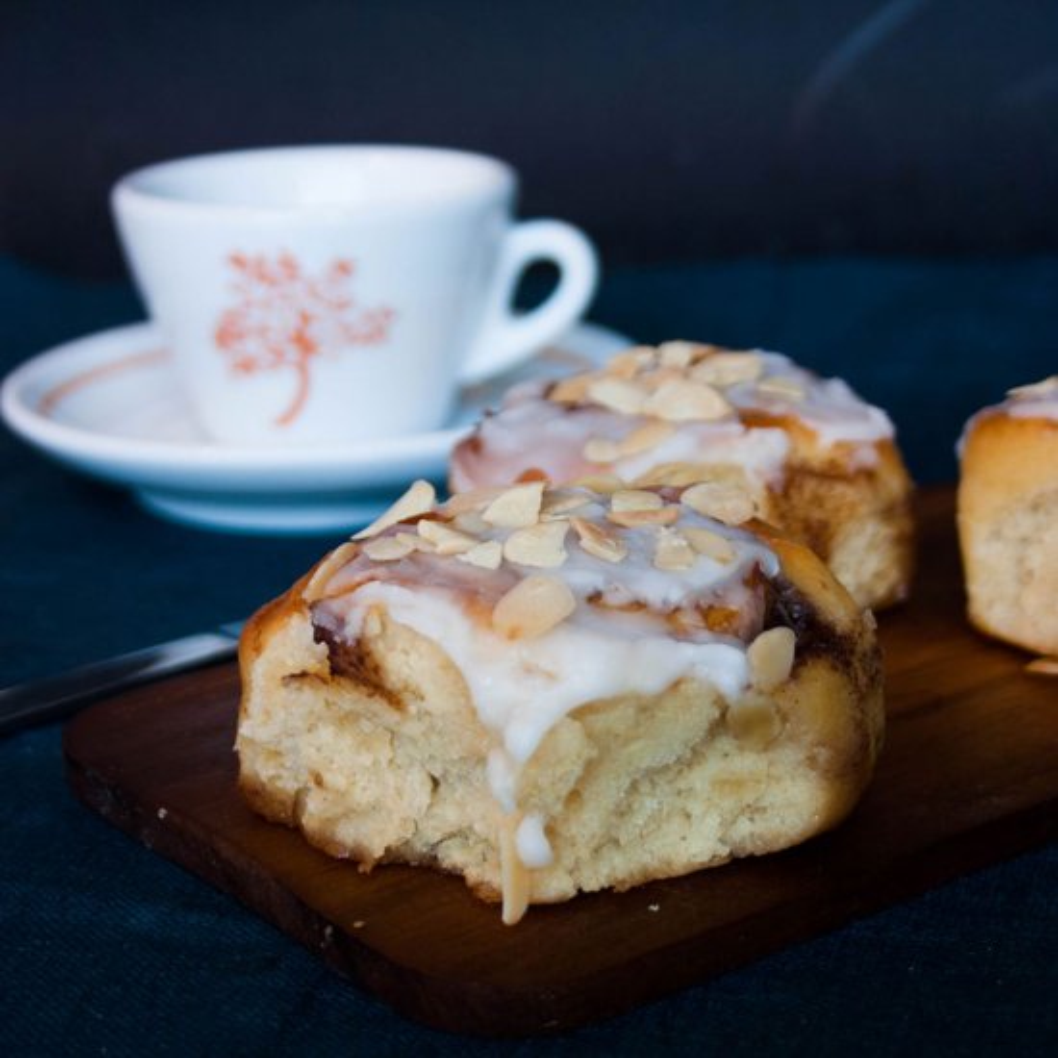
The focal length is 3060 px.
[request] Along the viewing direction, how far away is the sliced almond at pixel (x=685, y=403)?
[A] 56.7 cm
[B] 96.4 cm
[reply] A
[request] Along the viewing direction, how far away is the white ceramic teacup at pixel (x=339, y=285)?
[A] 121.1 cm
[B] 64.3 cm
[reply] B
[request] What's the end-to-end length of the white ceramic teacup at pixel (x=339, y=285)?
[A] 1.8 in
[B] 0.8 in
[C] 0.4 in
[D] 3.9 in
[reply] D
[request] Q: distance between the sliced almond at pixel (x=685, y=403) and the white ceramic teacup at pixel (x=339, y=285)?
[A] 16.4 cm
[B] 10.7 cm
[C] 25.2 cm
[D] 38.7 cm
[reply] B
